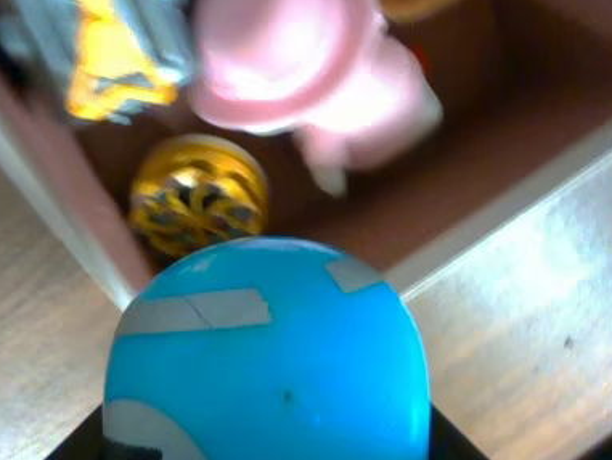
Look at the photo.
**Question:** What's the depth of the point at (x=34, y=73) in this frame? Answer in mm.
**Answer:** 138 millimetres

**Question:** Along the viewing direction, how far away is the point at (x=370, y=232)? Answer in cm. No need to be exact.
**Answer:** 20 centimetres

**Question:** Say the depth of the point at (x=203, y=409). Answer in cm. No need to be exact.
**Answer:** 6 centimetres

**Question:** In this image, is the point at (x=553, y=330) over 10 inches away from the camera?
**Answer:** yes

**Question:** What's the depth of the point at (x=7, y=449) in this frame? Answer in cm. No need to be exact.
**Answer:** 24 centimetres

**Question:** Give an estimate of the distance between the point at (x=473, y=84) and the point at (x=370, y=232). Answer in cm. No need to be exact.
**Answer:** 10 centimetres

